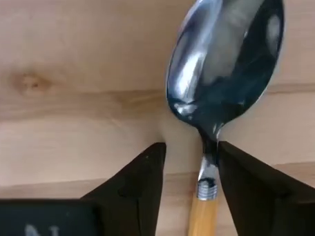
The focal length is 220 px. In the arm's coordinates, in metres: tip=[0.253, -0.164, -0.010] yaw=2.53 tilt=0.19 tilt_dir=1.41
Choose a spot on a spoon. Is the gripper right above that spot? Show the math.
Spoon: pixel (228, 50)
Going straight down, the gripper lands at: (188, 151)
Error right in the picture ≈ 0.013 m
Error up in the picture ≈ 0.049 m
Picture right, in the arm's axes = (cos(yaw), sin(yaw)) = (cos(2.53), sin(2.53)) = (-0.819, 0.574)
Picture up, in the arm's axes = (-sin(yaw), cos(yaw)) = (-0.574, -0.819)
Move = error right × picture right + error up × picture up = 0.013 × (-0.819, 0.574) + 0.049 × (-0.574, -0.819) = (-0.039, -0.033) m
New position = tip + move = (0.253, -0.164) + (-0.039, -0.033) = (0.214, -0.197) m
Length of the move = √((-0.039)² + (-0.033)²) = 0.051 m
Lined up (within 0.02 m)? 0.051 ≥ 0.02, so no
